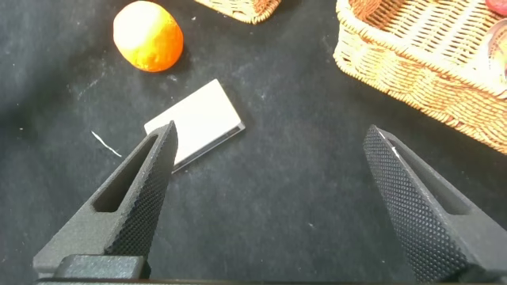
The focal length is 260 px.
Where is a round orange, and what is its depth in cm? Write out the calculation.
Location: (146, 31)
Edge pixels: (126, 58), (169, 15)
Span in pixels = sqrt((169 - 126)^2 + (58 - 15)^2) = 61 px
Real span: about 6.9 cm
Distance from the camera = focal length * real span / span in pixels = 260 * 6.9 / 61 = 29.4 cm
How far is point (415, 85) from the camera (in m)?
0.211
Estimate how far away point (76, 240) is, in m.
0.071
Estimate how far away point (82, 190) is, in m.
0.305
